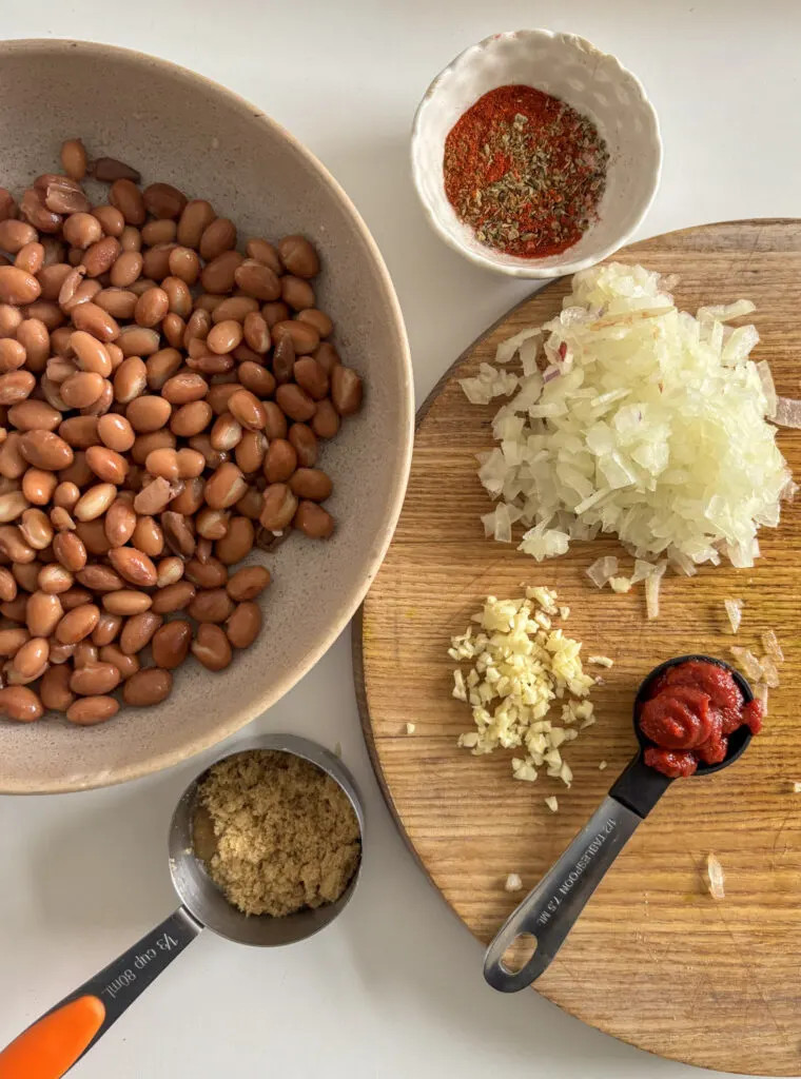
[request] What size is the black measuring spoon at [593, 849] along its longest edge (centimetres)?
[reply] About 11.8 centimetres.
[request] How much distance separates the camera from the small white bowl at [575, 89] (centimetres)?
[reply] About 38.7 centimetres.
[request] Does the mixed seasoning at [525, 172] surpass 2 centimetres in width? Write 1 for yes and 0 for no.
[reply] 1
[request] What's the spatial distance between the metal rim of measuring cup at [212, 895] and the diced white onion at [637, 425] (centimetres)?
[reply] About 19.3 centimetres.
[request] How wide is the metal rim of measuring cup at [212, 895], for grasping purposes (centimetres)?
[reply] About 6.6 centimetres.
